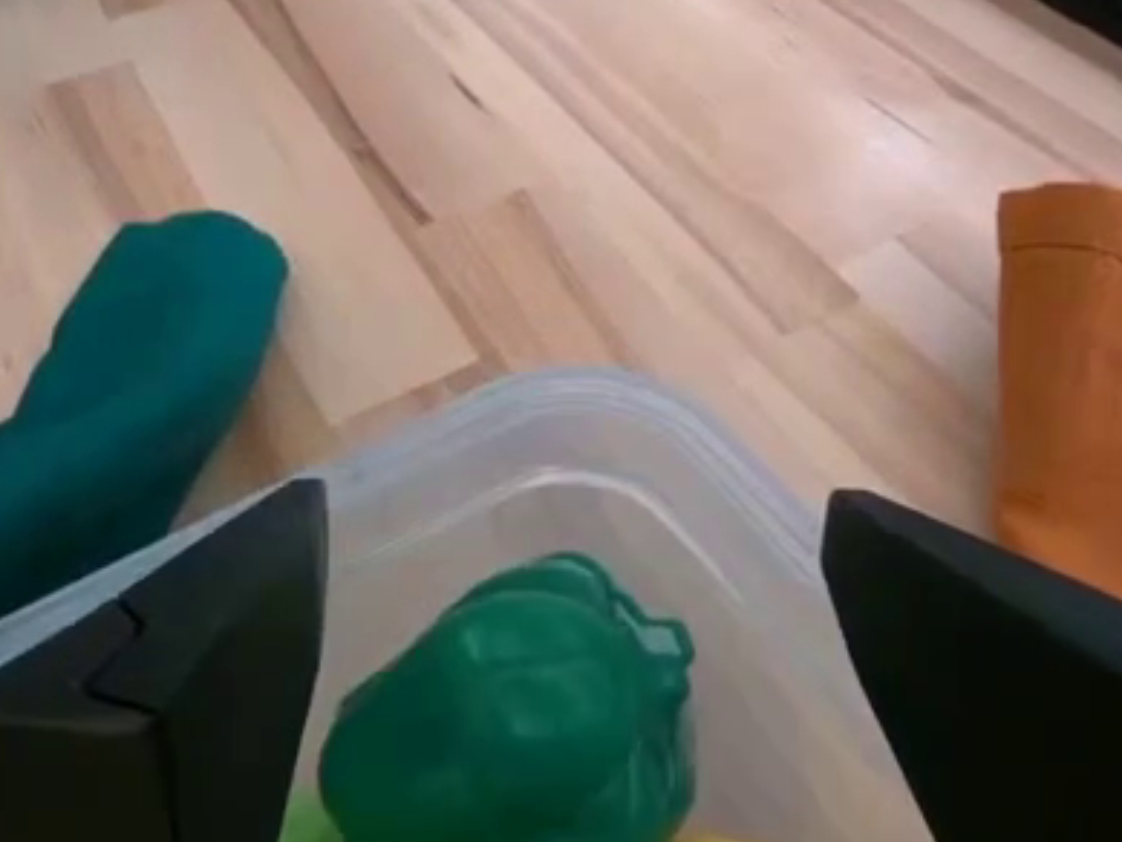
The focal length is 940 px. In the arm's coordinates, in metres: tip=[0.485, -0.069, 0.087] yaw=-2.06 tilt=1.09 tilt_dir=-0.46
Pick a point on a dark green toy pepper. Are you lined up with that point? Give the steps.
Dark green toy pepper: pixel (506, 774)
Going straight down, the gripper lands at: (568, 651)
Error right in the picture ~ -0.009 m
Error up in the picture ~ -0.015 m
Picture right, in the arm's axes = (cos(yaw), sin(yaw)) = (cos(-2.06), sin(-2.06)) = (-0.470, -0.883)
Picture up, in the arm's axes = (-sin(yaw), cos(yaw)) = (0.883, -0.470)
Move = error right * picture right + error up * picture up = -0.009 * (-0.470, -0.883) + (-0.015) * (0.883, -0.470) = (-0.009, 0.015) m
Goal = tip + move = (0.485, -0.069) + (-0.009, 0.015) = (0.476, -0.054) m
Length of the move = sqrt((-0.009)**2 + 0.015**2) = 0.017 m
Lined up (within 0.02 m)? 0.017 < 0.02, so yes
